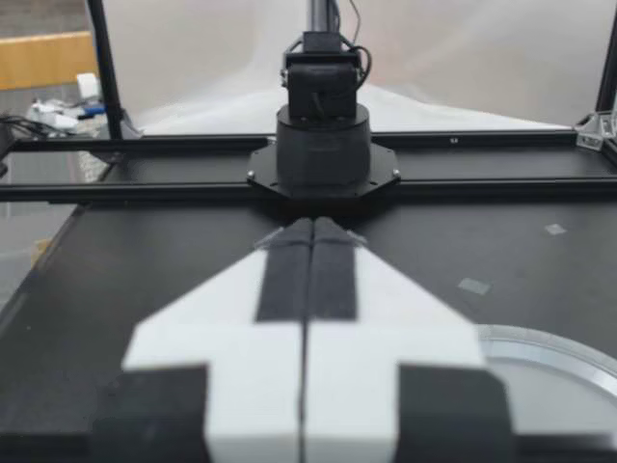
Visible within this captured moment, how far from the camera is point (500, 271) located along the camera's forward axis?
0.649m

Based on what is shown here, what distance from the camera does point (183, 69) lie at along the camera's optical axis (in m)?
0.973

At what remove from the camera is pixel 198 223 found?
29.64 inches

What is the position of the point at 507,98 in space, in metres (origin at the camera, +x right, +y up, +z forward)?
(0.346, 0.243, 1.052)

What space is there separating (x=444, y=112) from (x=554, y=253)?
481 millimetres

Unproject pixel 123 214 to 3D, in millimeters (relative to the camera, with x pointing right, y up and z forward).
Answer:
(-230, 33, 777)

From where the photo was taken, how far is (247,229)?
73.8cm

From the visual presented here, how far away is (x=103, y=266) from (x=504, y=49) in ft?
2.421

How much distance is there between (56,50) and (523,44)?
3.092 m

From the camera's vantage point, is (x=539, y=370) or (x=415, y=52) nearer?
(x=539, y=370)

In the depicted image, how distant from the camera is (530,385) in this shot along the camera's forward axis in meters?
0.502

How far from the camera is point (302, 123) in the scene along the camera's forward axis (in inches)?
30.23

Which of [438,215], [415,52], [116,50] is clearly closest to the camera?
[438,215]

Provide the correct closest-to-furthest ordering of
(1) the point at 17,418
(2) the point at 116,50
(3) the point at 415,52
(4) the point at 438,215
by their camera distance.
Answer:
(1) the point at 17,418
(4) the point at 438,215
(2) the point at 116,50
(3) the point at 415,52

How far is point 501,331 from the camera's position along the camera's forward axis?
54.5 cm

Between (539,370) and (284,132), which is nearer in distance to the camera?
(539,370)

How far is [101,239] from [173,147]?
27.3 cm

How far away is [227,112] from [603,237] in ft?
1.996

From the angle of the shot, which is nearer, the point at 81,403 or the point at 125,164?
the point at 81,403

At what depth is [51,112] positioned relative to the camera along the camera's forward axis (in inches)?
109.90

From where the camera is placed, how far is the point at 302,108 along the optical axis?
76.9 cm

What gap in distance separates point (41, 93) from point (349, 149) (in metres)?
3.224

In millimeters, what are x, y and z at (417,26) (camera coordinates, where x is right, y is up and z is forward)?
(195, 373, 1068)
